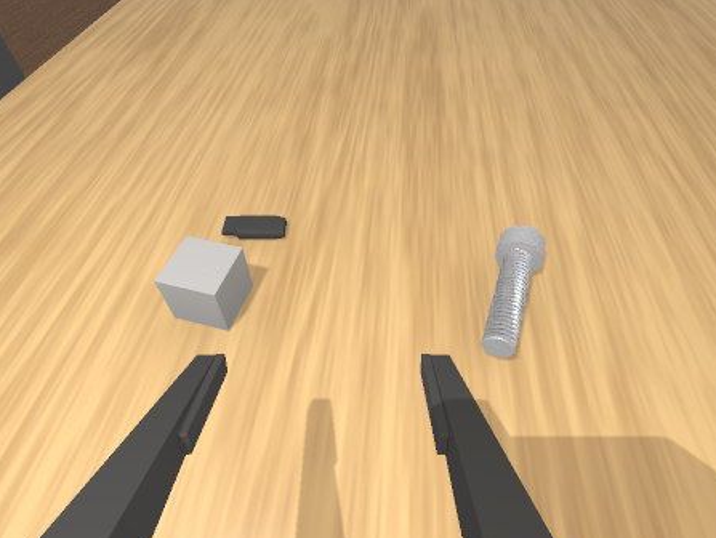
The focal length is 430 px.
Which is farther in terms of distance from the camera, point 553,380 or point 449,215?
point 449,215

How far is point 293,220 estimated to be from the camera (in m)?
0.269

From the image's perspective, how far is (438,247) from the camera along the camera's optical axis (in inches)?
10.10

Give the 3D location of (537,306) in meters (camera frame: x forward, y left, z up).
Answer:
(0.230, -0.097, -0.020)

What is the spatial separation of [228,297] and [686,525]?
0.700 feet

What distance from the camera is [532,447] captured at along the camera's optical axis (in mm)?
182

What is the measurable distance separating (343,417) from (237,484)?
0.166 feet

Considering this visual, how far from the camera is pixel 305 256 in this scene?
250 millimetres

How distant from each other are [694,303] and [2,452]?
0.342 metres

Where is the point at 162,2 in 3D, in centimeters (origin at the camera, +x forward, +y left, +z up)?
(49.8, 22.6, 30.7)

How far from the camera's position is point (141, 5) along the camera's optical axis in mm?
491

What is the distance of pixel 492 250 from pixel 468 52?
0.881 feet

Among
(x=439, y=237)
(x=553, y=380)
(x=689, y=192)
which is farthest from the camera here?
(x=689, y=192)

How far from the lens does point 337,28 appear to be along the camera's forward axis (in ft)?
1.510

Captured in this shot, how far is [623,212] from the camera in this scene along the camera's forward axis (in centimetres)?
28.0

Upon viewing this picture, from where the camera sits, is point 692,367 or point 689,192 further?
point 689,192

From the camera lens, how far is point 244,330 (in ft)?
0.711
